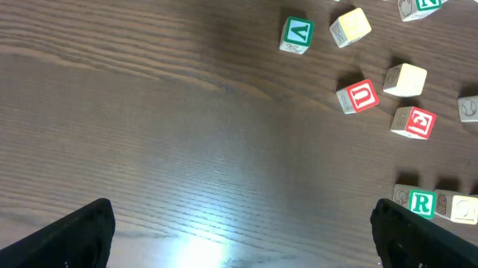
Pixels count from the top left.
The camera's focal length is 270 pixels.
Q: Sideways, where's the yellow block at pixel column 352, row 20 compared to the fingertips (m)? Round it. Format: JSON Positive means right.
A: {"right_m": 0.13}
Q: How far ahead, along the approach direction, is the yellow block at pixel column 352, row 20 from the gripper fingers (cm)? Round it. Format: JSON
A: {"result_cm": 25}
